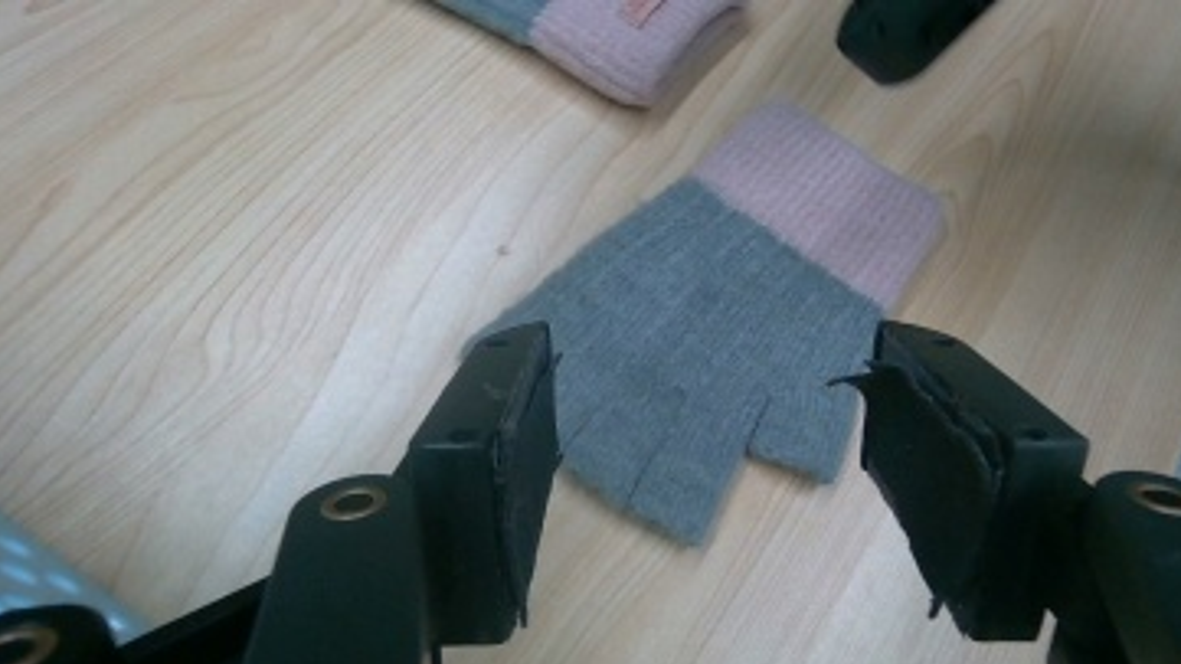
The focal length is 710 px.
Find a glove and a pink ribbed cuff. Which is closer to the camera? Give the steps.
Glove: pixel (714, 309), depth ≈ 23.3 cm
Pink ribbed cuff: pixel (858, 220), depth ≈ 25.7 cm
Comparison: 23.3 < 25.7
Closer: glove
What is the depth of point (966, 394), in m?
0.09
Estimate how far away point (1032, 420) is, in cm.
7.9
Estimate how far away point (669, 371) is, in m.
0.22
